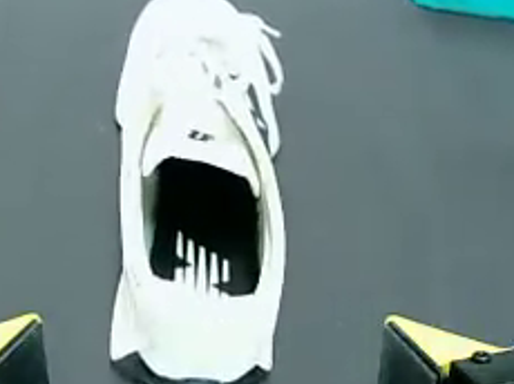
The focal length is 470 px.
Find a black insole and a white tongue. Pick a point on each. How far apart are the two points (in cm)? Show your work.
Black insole: pixel (213, 217), depth ≈ 25.9 cm
White tongue: pixel (193, 130), depth ≈ 21.5 cm
Offset across the image ≈ 4.7 cm
Depth offset = 25.9 - 21.5 = 4.4 cm
Total distance = √(offset across the image² + depth offset²) = √(4.7² + 4.4²) = 6.4 cm
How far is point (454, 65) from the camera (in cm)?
40.6
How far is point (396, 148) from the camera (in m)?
0.345
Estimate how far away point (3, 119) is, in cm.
32.8
